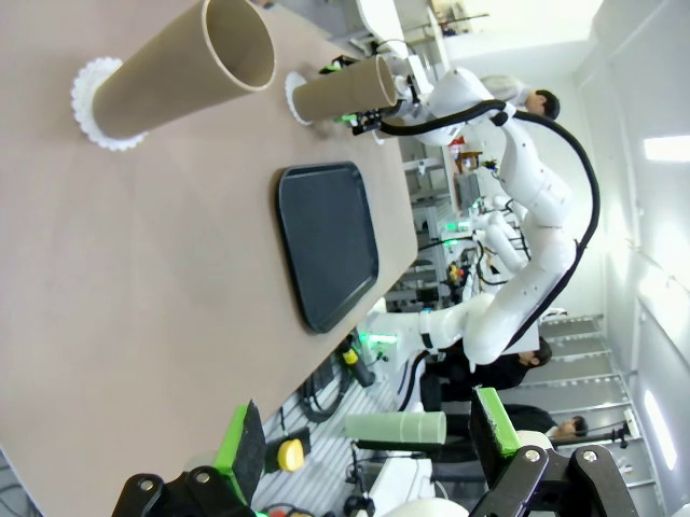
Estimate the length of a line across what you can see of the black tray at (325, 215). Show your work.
Actual span: about 26.4 cm
Edge pixels: (313, 165), (344, 314)
Span in pixels = sqrt((344 - 313)^2 + (314 - 165)^2) = 152 px
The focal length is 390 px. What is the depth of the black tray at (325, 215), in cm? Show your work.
Depth = focal length * actual span / span in pixels = 390 * 26.4 / 152 = 67.7 cm
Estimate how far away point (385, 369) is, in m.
1.15
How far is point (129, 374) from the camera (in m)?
0.30
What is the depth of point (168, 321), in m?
0.35
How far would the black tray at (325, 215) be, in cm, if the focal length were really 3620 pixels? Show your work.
Depth = focal length * actual span / span in pixels = 3620 * 26.4 / 152 = 628.7 cm
